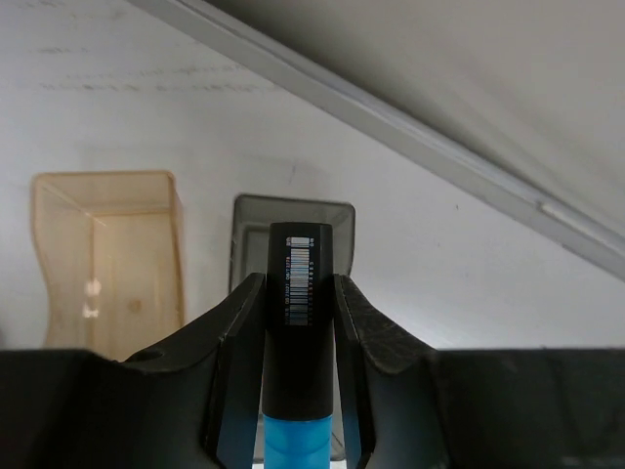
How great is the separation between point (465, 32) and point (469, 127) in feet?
0.348

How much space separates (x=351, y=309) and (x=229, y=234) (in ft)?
0.697

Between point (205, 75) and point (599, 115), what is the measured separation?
29.8 centimetres

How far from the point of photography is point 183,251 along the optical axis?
0.954 ft

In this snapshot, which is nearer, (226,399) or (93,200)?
(226,399)

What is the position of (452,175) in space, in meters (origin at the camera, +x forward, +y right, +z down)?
(0.350, 0.126, -0.059)

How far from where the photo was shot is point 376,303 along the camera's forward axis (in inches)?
12.31

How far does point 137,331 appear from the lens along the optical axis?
0.901 feet

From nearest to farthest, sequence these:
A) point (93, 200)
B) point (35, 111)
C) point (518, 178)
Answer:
point (93, 200) → point (35, 111) → point (518, 178)

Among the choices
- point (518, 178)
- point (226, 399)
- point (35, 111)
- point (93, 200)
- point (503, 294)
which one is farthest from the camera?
point (518, 178)

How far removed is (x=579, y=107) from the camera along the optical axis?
0.261 m

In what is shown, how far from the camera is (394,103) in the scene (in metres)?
0.366

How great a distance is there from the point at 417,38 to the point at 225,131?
16.5 centimetres

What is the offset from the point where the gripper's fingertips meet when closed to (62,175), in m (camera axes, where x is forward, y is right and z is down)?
(0.075, -0.144, -0.055)

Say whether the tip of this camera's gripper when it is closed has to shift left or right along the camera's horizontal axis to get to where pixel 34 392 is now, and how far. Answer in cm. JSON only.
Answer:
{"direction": "left", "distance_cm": 1.8}

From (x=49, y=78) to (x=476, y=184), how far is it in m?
0.370

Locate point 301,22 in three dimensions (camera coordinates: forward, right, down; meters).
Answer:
(0.337, -0.012, -0.193)

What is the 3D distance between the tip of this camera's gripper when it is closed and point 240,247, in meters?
0.159

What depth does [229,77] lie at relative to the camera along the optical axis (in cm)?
32.4

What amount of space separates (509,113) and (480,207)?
0.084m

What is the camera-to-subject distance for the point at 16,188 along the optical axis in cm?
27.7

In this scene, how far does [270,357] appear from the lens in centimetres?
12.5

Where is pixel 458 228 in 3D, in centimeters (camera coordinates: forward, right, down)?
(33.9, 12.7, -1.1)

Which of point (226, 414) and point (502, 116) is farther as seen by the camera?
point (502, 116)

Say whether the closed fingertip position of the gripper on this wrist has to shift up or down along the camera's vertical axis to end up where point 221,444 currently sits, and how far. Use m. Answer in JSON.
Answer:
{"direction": "down", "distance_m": 0.022}

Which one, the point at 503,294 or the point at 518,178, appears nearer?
the point at 503,294

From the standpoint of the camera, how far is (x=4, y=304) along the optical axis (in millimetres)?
262
